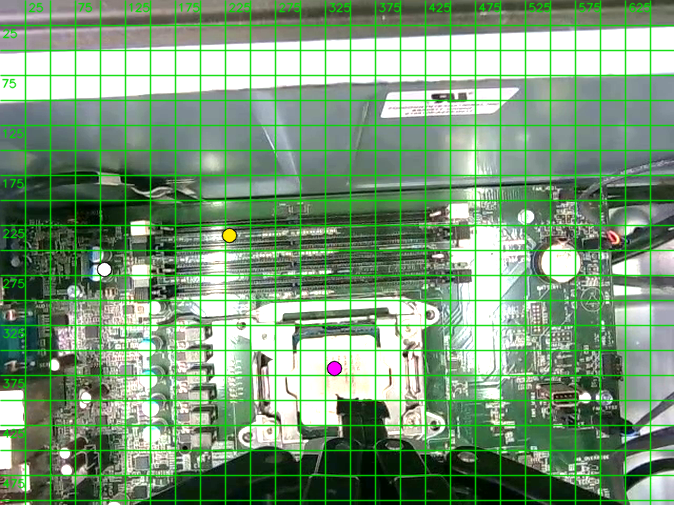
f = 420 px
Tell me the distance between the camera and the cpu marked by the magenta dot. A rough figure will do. 20cm
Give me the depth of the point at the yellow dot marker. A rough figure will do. 21cm
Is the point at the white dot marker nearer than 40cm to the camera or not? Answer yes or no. yes
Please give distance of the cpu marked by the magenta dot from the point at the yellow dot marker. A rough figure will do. 8cm
